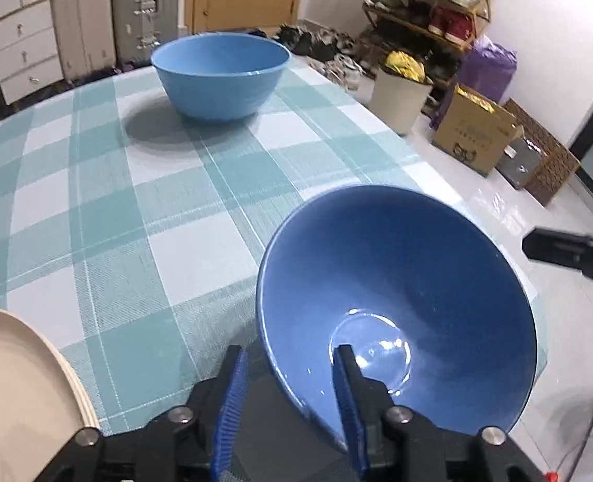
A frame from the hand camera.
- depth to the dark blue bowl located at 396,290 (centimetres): 22.0
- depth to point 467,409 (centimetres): 14.7
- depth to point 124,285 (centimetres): 22.2
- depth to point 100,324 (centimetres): 19.9
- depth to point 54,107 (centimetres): 37.0
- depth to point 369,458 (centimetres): 6.0
